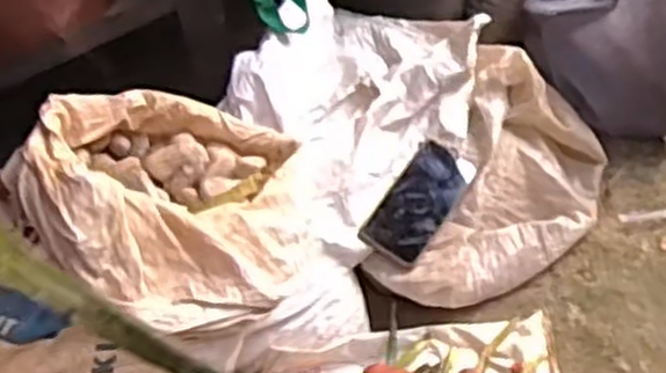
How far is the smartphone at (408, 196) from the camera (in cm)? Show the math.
Edges: (453, 154), (381, 253)
Real size parallel to the image plane ~ 14.9 cm
Size in the image = sqrt((453 - 381)**2 + (253 - 154)**2) = 122 px
Focal length ~ 880 px
Distance = focal length * real size / size in the image = 880 * 14.9 / 122 = 107.5 cm
